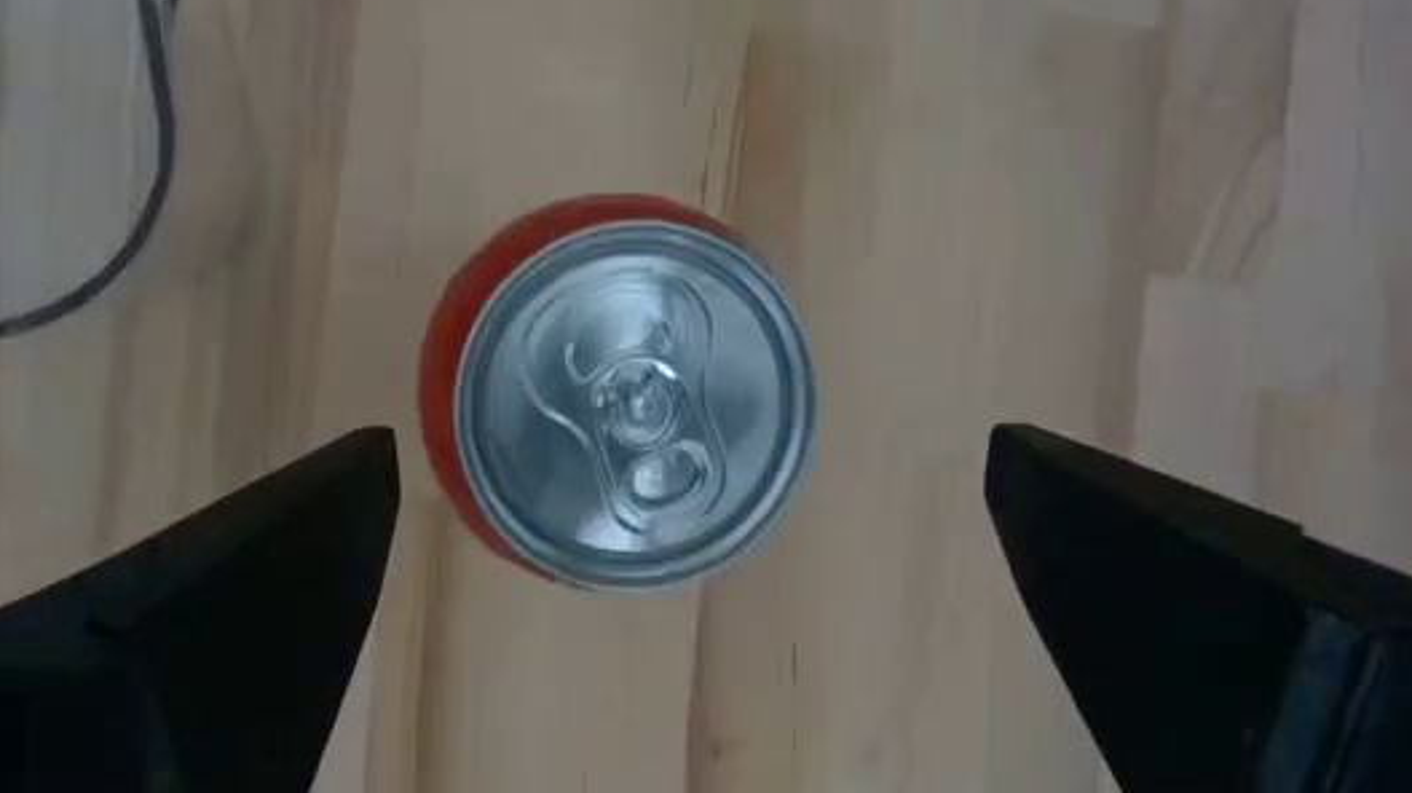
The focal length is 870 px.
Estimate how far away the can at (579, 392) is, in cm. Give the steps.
True size: about 5.9 cm
Edge pixels: (419, 392), (813, 392)
Size in the image = 813 - 419 = 394 px
Depth = focal length * true size / size in the image = 870 * 5.9 / 394 = 13.0 cm
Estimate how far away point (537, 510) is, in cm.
12.6
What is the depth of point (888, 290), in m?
0.26
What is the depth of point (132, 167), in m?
0.23
